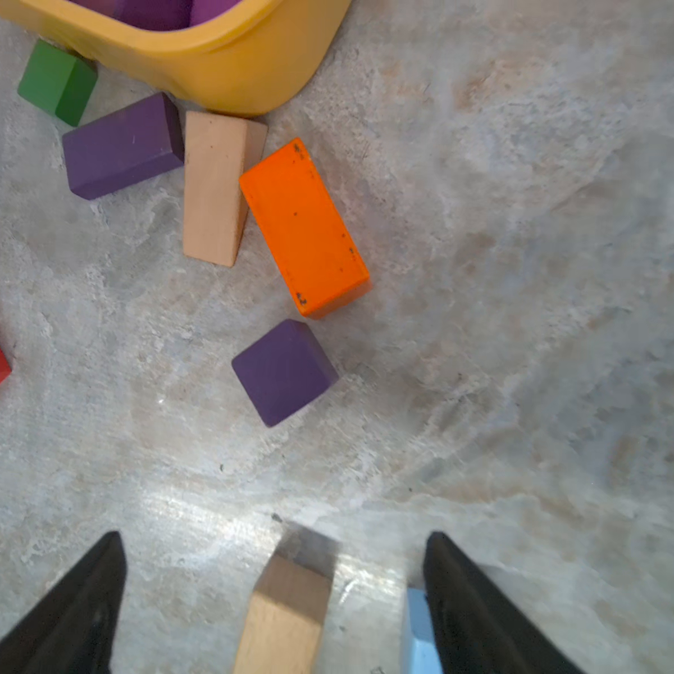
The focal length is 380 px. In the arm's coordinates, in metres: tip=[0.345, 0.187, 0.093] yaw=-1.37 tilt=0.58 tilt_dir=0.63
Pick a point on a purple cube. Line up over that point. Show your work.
Purple cube: pixel (281, 370)
Spot straight below the gripper: (333, 466)
Offset right in the image ≈ -0.017 m
Offset up in the image ≈ 0.041 m
Image right, in the arm's axes = (cos(yaw), sin(yaw)) = (cos(-1.37), sin(-1.37)) = (0.199, -0.980)
Image up, in the arm's axes = (-sin(yaw), cos(yaw)) = (0.980, 0.199)
Move = offset right * image right + offset up * image up = -0.017 * (0.199, -0.980) + 0.041 * (0.980, 0.199) = (0.037, 0.025) m
Target = tip + move = (0.345, 0.187) + (0.037, 0.025) = (0.382, 0.212) m
Distance to move = sqrt(0.037^2 + 0.025^2) = 0.045 m
Lined up to begin with (within 0.02 m)? 0.045 >= 0.02, so no
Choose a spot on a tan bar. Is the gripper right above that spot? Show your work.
Tan bar: pixel (215, 186)
Spot straight below the gripper: (333, 466)
Offset right in the image ≈ -0.050 m
Offset up in the image ≈ 0.118 m
Image right, in the arm's axes = (cos(yaw), sin(yaw)) = (cos(-1.37), sin(-1.37)) = (0.199, -0.980)
Image up, in the arm's axes = (-sin(yaw), cos(yaw)) = (0.980, 0.199)
Move = offset right * image right + offset up * image up = -0.050 * (0.199, -0.980) + 0.118 * (0.980, 0.199) = (0.106, 0.072) m
Target = tip + move = (0.345, 0.187) + (0.106, 0.072) = (0.451, 0.259) m
Distance to move = sqrt(0.106^2 + 0.072^2) = 0.128 m
Lined up (within 0.02 m)? 0.128 >= 0.02, so no
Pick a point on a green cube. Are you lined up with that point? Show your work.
Green cube: pixel (57, 81)
Spot straight below the gripper: (333, 466)
Offset right in the image ≈ -0.141 m
Offset up in the image ≈ 0.181 m
Image right, in the arm's axes = (cos(yaw), sin(yaw)) = (cos(-1.37), sin(-1.37)) = (0.199, -0.980)
Image up, in the arm's axes = (-sin(yaw), cos(yaw)) = (0.980, 0.199)
Move = offset right * image right + offset up * image up = -0.141 * (0.199, -0.980) + 0.181 * (0.980, 0.199) = (0.149, 0.174) m
Target = tip + move = (0.345, 0.187) + (0.149, 0.174) = (0.494, 0.361) m
Distance to move = sqrt(0.149^2 + 0.174^2) = 0.229 m
Lined up (within 0.02 m)? 0.229 >= 0.02, so no
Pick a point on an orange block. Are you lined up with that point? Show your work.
Orange block: pixel (303, 227)
Spot straight below the gripper: (333, 466)
Offset right in the image ≈ -0.007 m
Offset up in the image ≈ 0.093 m
Image right, in the arm's axes = (cos(yaw), sin(yaw)) = (cos(-1.37), sin(-1.37)) = (0.199, -0.980)
Image up, in the arm's axes = (-sin(yaw), cos(yaw)) = (0.980, 0.199)
Move = offset right * image right + offset up * image up = -0.007 * (0.199, -0.980) + 0.093 * (0.980, 0.199) = (0.090, 0.025) m
Target = tip + move = (0.345, 0.187) + (0.090, 0.025) = (0.435, 0.212) m
Distance to move = sqrt(0.090^2 + 0.025^2) = 0.093 m
Lined up (within 0.02 m)? 0.093 >= 0.02, so no
